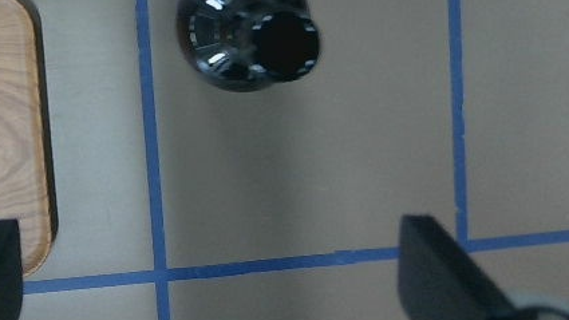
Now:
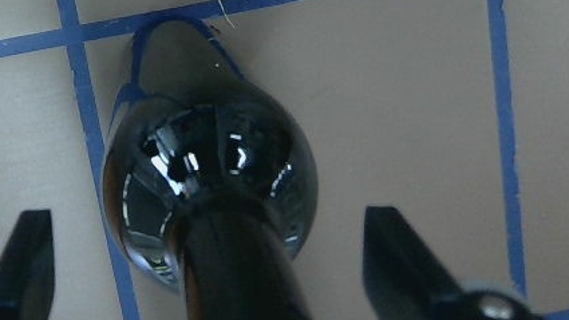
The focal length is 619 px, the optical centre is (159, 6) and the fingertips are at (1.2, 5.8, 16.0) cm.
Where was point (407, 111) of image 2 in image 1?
[382, 58]
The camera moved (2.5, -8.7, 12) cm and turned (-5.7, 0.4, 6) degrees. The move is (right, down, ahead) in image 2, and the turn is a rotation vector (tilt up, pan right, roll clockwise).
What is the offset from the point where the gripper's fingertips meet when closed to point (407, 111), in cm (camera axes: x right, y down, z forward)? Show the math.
Match in image 1: (382, 58)
Lens distortion: small
With the camera's turn undone = (382, 58) rotated by (5.7, -0.4, -6) degrees = (378, -27)
Parallax in y = -27 - 111 = -138 px
Pixels from centre = -27 - 6 = -33 px
Depth = (focal length × move down - pixels from centre × move ahead) / parallax = (619 × (-8.7) - (-33) × 12) / (-138) = (-5385.3 - (-396)) / (-138) = -4989.3 / (-138) = 36.2 cm
Right of the camera = (x - centre x) × depth / focal length = (407 - 159) × 36.2 / 619 = 14.5 cm
Down from the camera = (y - centre y) × depth / focal length = (111 - 6) × 36.2 / 619 = 6.1 cm
Offset = (right, down, depth) - fingertips = (14.5, 6.1, 36.2) - (1.2, 5.8, 16.0) = (13.3, 0.3, 20.2) cm
Between the fingers? no
